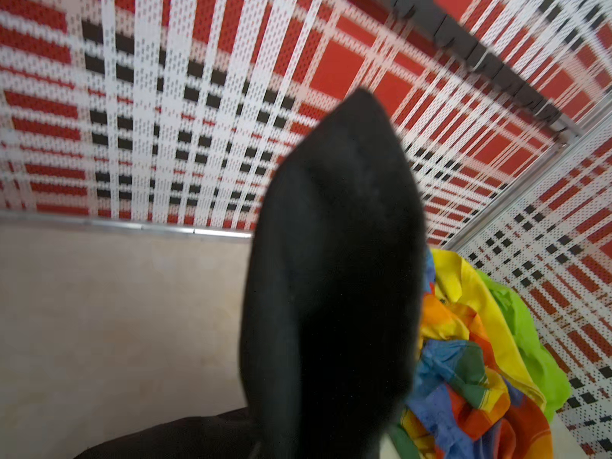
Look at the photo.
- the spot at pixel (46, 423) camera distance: 27 centimeters
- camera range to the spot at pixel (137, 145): 40 centimeters
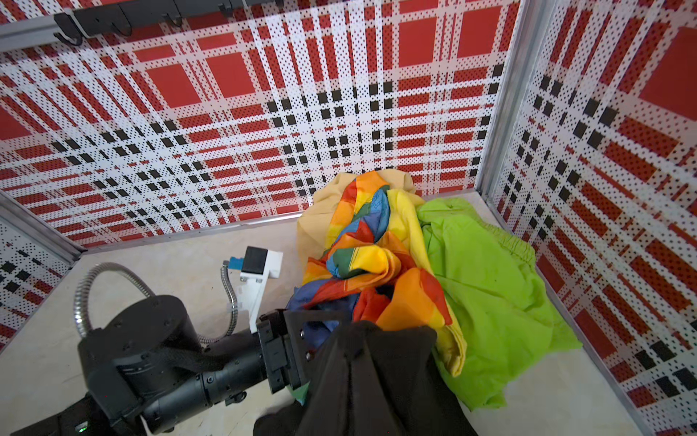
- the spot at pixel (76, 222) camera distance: 67 centimeters
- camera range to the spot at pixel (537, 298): 35 centimeters
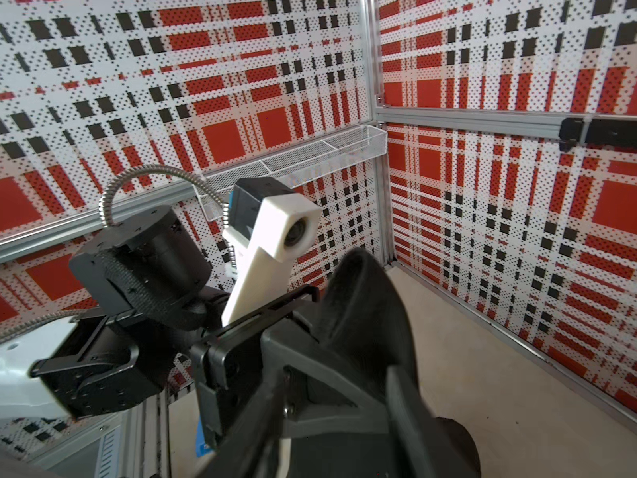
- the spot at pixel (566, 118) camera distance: 34 centimeters
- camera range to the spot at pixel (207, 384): 15 centimeters
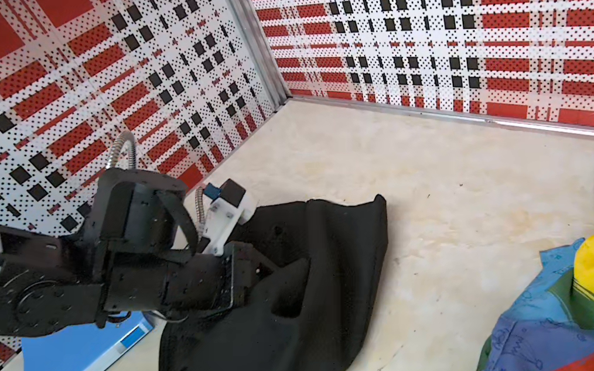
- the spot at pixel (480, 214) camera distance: 48 centimeters
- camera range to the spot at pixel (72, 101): 70 centimeters
